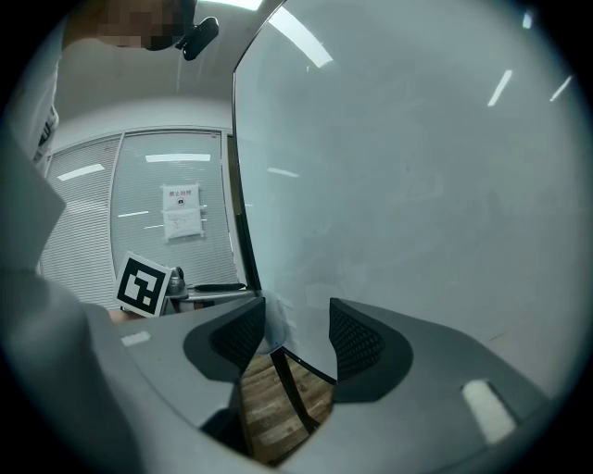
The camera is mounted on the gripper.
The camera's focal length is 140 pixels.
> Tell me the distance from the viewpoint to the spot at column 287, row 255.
Somewhere near 20.1 centimeters.
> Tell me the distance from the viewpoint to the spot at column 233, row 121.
Somewhere near 29.6 centimeters.
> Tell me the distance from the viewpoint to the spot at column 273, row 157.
Somewhere near 19.3 centimeters.
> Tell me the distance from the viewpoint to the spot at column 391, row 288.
Somewhere near 10.2 centimeters.
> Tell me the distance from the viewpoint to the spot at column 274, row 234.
Somewhere near 21.8 centimeters.
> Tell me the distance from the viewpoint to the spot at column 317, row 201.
Somewhere near 14.8 centimeters.
